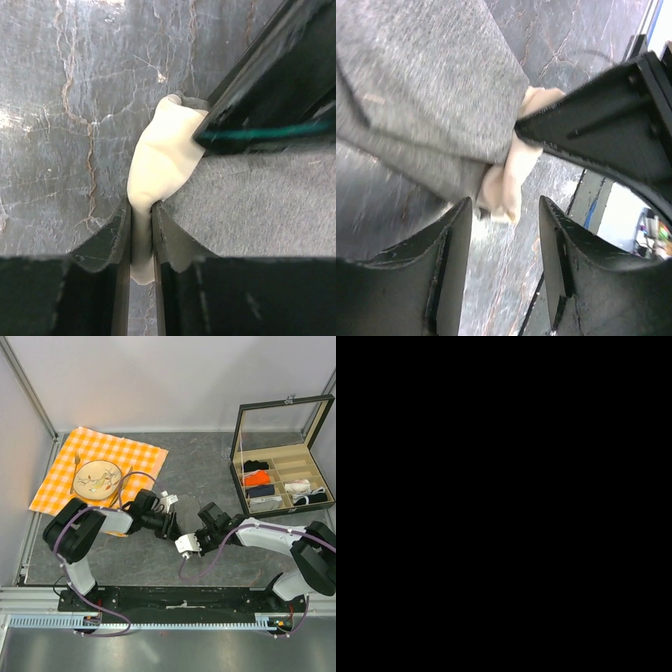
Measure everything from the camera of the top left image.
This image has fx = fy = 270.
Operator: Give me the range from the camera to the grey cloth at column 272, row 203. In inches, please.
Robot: 7 inches
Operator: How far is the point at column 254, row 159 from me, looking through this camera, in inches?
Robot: 7 inches
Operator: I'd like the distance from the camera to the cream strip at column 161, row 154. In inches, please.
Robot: 5 inches
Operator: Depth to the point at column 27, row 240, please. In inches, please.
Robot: 6 inches
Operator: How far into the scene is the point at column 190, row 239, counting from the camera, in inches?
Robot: 4 inches
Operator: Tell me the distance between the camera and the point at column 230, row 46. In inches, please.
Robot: 6 inches
